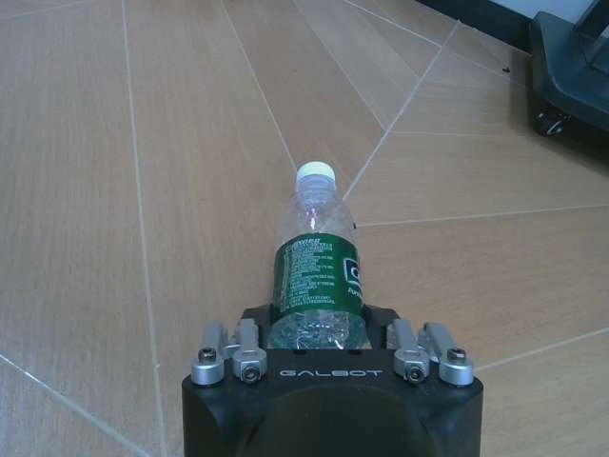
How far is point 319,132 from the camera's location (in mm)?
414

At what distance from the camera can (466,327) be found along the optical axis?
297mm

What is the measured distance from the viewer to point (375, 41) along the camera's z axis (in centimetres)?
63.6

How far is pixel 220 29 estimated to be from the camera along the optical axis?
507 millimetres

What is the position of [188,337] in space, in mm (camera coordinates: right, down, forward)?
(-70, 67, 235)

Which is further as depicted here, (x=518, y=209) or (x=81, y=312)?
(x=518, y=209)

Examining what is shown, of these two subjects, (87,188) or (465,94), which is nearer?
(87,188)

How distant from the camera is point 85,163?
0.985ft

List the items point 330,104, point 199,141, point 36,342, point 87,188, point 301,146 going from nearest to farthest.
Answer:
1. point 36,342
2. point 87,188
3. point 199,141
4. point 301,146
5. point 330,104

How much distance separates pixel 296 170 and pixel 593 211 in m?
0.39

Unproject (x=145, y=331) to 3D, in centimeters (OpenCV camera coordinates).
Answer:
(-9.6, 6.2, 23.0)

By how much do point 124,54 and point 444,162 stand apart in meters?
0.39

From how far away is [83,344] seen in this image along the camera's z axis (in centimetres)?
21.8

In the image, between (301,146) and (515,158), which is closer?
(301,146)

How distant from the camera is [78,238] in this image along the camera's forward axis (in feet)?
0.84

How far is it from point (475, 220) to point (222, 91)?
0.31 m

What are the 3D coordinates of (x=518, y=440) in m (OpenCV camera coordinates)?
(0.147, 0.141, 0.249)

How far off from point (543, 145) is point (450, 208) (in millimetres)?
277

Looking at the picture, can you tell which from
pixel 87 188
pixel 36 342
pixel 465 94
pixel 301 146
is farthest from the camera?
pixel 465 94

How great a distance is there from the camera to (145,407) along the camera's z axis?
0.677ft

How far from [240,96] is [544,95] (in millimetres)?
412

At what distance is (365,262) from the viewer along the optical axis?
312mm
